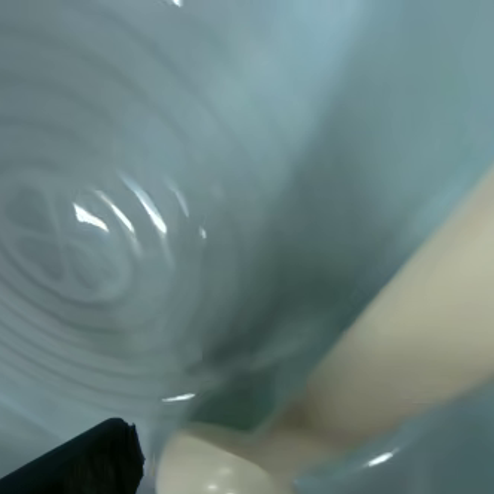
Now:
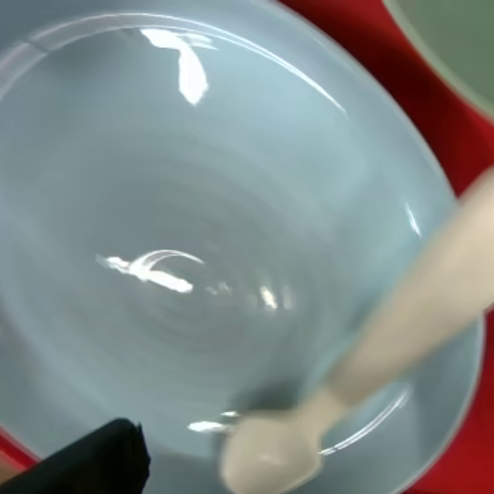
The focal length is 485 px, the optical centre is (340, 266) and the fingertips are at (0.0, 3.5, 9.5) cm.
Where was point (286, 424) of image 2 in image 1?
[241, 454]
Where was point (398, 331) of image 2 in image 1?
[440, 336]
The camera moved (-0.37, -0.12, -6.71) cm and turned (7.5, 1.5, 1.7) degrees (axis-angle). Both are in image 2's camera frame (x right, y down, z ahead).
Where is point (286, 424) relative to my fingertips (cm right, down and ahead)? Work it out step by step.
In image 1: (241, 454)
Lens distortion: small
Without the rotation = (241, 454) rotated by (-7.5, -1.5, -1.7) degrees = (228, 536)
Shift in y = 536 - 424 = 112 px
Pixels from centre = 536 - 266 = 270 px
Depth = (focal length · move down - pixels from centre · move ahead) / shift = (485 · (-0.12) - 270 · (-6.71)) / 112 = (-58.2 - (-1811.7)) / 112 = 1753.5 / 112 = 15.7 cm
Right of the camera = (x - centre x) · depth / focal length = (286 - 340) · 15.7 / 485 = -1.7 cm
Down from the camera = (y - centre y) · depth / focal length = (424 - 266) · 15.7 / 485 = 5.1 cm
Offset = (right, down, depth) - fingertips = (-1.7, 5.1, 15.7) - (0.0, 3.5, 9.5) = (-1.7, 1.6, 6.2) cm
Is that point where the fingertips would close? no
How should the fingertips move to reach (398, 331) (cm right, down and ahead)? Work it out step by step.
In image 1: (440, 336)
Lens distortion: small
Without the rotation = (440, 336) rotated by (-7.5, -1.5, -1.7) degrees = (432, 399)
Shift in y = 399 - 331 = 68 px
Pixels from centre = 399 - 266 = 133 px
Depth = (focal length · move down - pixels from centre · move ahead) / shift = (485 · (-0.12) - 133 · (-6.71)) / 68 = (-58.2 - (-892.43)) / 68 = 834.23 / 68 = 12.3 cm
Right of the camera = (x - centre x) · depth / focal length = (398 - 340) · 12.3 / 485 = 1.5 cm
Down from the camera = (y - centre y) · depth / focal length = (331 - 266) · 12.3 / 485 = 1.6 cm
Offset = (right, down, depth) - fingertips = (1.5, 1.6, 12.3) - (0.0, 3.5, 9.5) = (1.5, -1.9, 2.8) cm
Is that point where the fingertips would close? no
